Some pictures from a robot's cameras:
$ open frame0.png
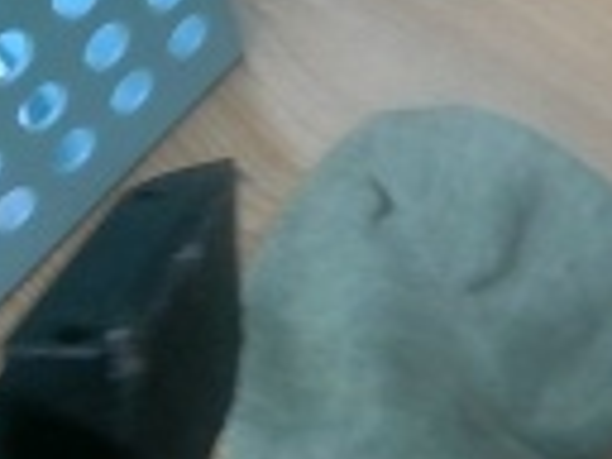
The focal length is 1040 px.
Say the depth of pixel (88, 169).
19.8 centimeters

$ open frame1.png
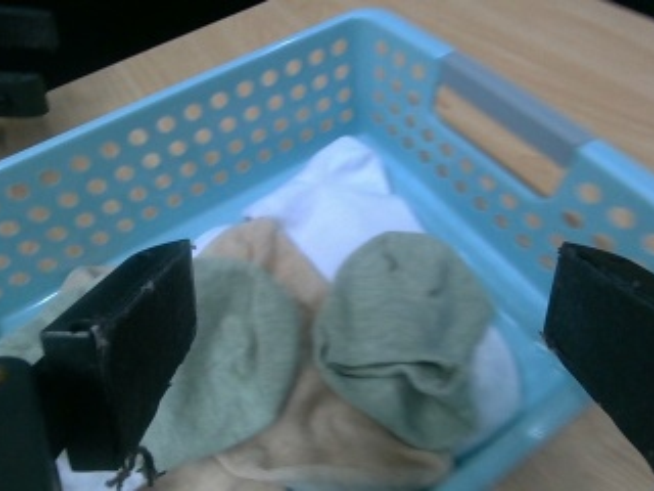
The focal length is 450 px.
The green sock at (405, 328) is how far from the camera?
17.8 centimeters

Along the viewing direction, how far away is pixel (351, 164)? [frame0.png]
18.4 centimeters

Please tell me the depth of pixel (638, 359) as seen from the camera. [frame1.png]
7.1 centimeters

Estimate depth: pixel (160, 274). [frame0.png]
8.1 centimeters

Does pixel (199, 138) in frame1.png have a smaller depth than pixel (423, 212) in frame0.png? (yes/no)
No

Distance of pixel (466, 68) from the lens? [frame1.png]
20.7 centimeters

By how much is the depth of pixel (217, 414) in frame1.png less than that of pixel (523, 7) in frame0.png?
3.5 centimeters

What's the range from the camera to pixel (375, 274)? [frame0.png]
16.8 centimeters

